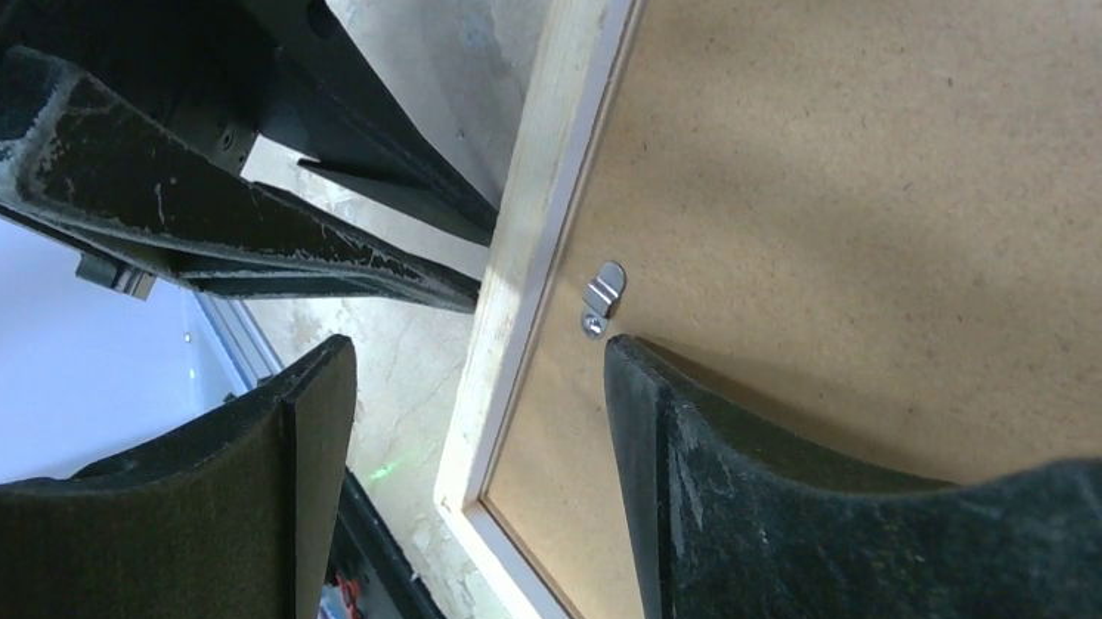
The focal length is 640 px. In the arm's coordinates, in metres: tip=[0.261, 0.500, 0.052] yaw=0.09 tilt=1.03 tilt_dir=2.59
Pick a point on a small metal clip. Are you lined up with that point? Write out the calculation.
Small metal clip: pixel (603, 290)
Spot straight below the gripper: (570, 318)
Error right in the picture ≈ 0.012 m
Error up in the picture ≈ 0.012 m
Picture right, in the arm's axes = (cos(yaw), sin(yaw)) = (cos(0.09), sin(0.09)) = (0.996, 0.090)
Picture up, in the arm's axes = (-sin(yaw), cos(yaw)) = (-0.090, 0.996)
Move = error right · picture right + error up · picture up = 0.012 · (0.996, 0.090) + 0.012 · (-0.090, 0.996) = (0.011, 0.013) m
Target = tip + move = (0.261, 0.500) + (0.011, 0.013) = (0.272, 0.513) m
Length of the move = √(0.011² + 0.013²) = 0.017 m
Lined up (within 0.02 m)? 0.017 < 0.02, so yes
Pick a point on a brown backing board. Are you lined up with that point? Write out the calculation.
Brown backing board: pixel (842, 197)
Spot straight below the gripper: (570, 318)
Error right in the picture ≈ 0.061 m
Error up in the picture ≈ 0.044 m
Picture right, in the arm's axes = (cos(yaw), sin(yaw)) = (cos(0.09), sin(0.09)) = (0.996, 0.090)
Picture up, in the arm's axes = (-sin(yaw), cos(yaw)) = (-0.090, 0.996)
Move = error right · picture right + error up · picture up = 0.061 · (0.996, 0.090) + 0.044 · (-0.090, 0.996) = (0.057, 0.049) m
Target = tip + move = (0.261, 0.500) + (0.057, 0.049) = (0.318, 0.549) m
Length of the move = √(0.057² + 0.049²) = 0.075 m
Lined up (within 0.02 m)? 0.075 ≥ 0.02, so no
